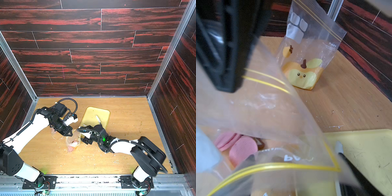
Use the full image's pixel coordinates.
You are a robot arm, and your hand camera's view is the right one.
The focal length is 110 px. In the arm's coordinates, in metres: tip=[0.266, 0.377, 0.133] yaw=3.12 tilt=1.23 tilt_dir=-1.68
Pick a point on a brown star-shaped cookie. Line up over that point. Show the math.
Brown star-shaped cookie: pixel (260, 143)
Going straight down, the gripper lands at: (275, 182)
Gap right in the image ≈ -0.036 m
Gap up in the image ≈ 0.056 m
Image right, in the arm's axes = (cos(yaw), sin(yaw)) = (cos(3.12), sin(3.12)) = (-1.000, 0.022)
Image up, in the arm's axes = (-sin(yaw), cos(yaw)) = (-0.022, -1.000)
Move = gap right * image right + gap up * image up = -0.036 * (-1.000, 0.022) + 0.056 * (-0.022, -1.000) = (0.035, -0.057) m
Target = tip + move = (0.266, 0.377) + (0.035, -0.057) = (0.301, 0.320) m
Length of the move = sqrt(0.035^2 + (-0.057)^2) = 0.067 m
Lined up to begin with (within 0.02 m)? 0.067 >= 0.02, so no
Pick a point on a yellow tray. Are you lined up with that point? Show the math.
Yellow tray: pixel (380, 152)
Going straight down, the gripper lands at: (275, 182)
Gap right in the image ≈ 0.242 m
Gap up in the image ≈ 0.062 m
Image right, in the arm's axes = (cos(yaw), sin(yaw)) = (cos(3.12), sin(3.12)) = (-1.000, 0.022)
Image up, in the arm's axes = (-sin(yaw), cos(yaw)) = (-0.022, -1.000)
Move = gap right * image right + gap up * image up = 0.242 * (-1.000, 0.022) + 0.062 * (-0.022, -1.000) = (-0.243, -0.057) m
Target = tip + move = (0.266, 0.377) + (-0.243, -0.057) = (0.023, 0.320) m
Length of the move = sqrt((-0.243)^2 + (-0.057)^2) = 0.250 m
Lined up (within 0.02 m)? 0.250 >= 0.02, so no
